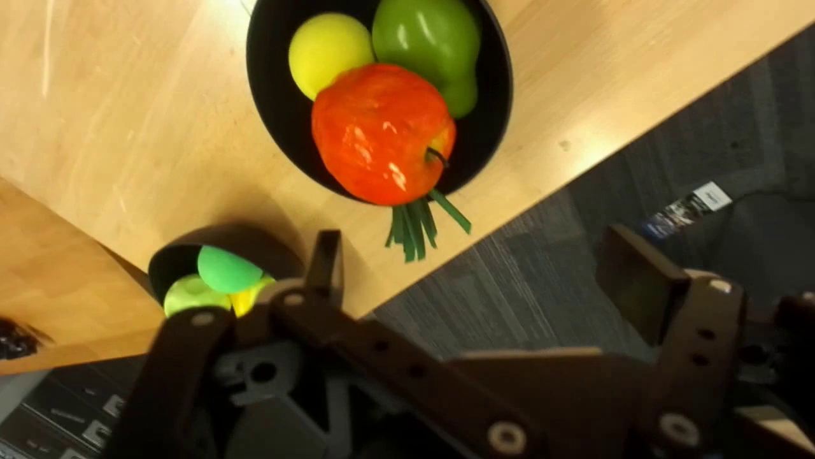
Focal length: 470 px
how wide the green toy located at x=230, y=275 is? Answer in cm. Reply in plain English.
A gripper closing on the green toy located at x=230, y=275 needs an opening of about 5.5 centimeters.

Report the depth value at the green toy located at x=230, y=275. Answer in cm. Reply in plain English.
From where the picture was taken, the green toy located at x=230, y=275 is about 43.5 centimeters away.

